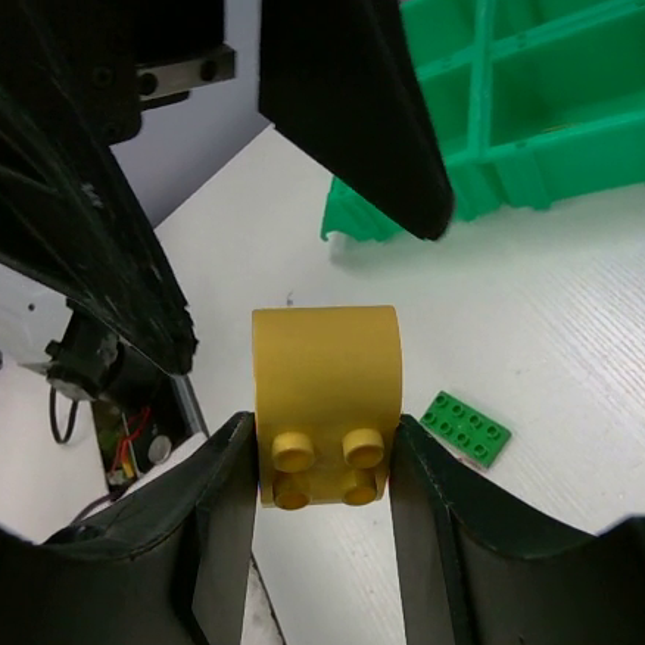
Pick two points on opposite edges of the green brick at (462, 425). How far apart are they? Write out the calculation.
True span ~ 6.3 cm
Endpoints: (432, 405), (500, 451)
Span in pixels = sqrt((500 - 432)**2 + (451 - 405)**2) = 82 px
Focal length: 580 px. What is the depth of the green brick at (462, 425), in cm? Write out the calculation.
Distance = focal length * true span / span in pixels = 580 * 6.3 / 82 = 44.6 cm
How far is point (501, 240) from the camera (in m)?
0.50
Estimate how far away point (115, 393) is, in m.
0.59
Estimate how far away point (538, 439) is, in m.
0.41
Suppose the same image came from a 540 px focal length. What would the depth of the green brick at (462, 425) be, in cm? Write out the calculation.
Distance = focal length * true span / span in pixels = 540 * 6.3 / 82 = 41.5 cm
